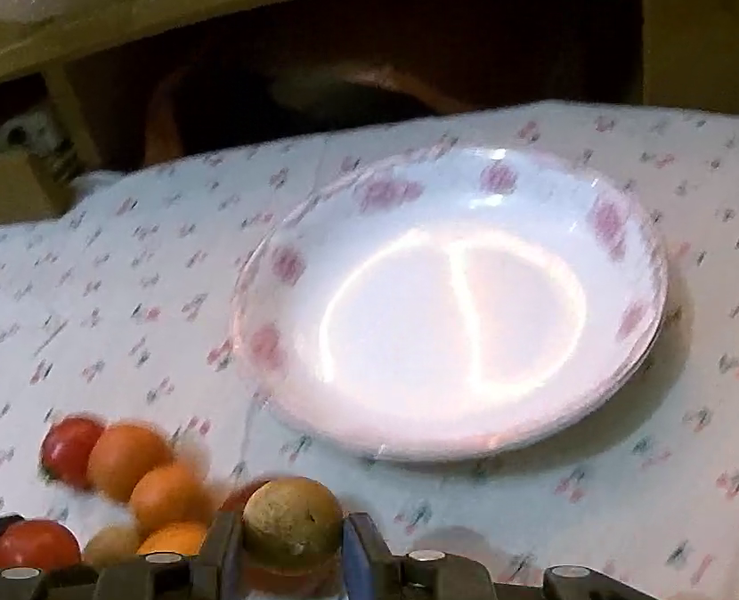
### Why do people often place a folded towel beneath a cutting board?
A folded towel, usually damp, keeps the cutting board from slipping during use.

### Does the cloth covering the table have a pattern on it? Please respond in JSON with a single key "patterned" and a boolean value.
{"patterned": true}

### Compute the depth of the spot at 734,150 in camera coordinates.
Estimated at 13.2 in.

### I'd like the distance from the camera to the cloth-covered table at 737,417.
I'd say 8.6 in.

### So how far away from us is the small brown round fruit at 292,520 in this picture?
4.9 in or so.

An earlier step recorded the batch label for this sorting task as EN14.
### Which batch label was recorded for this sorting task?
EN14

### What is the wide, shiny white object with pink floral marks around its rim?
A plate or shallow bowl.

### What depth does the camera see the spot at 719,344 at?
About 9.7 in.

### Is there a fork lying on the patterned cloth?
No, there is not.

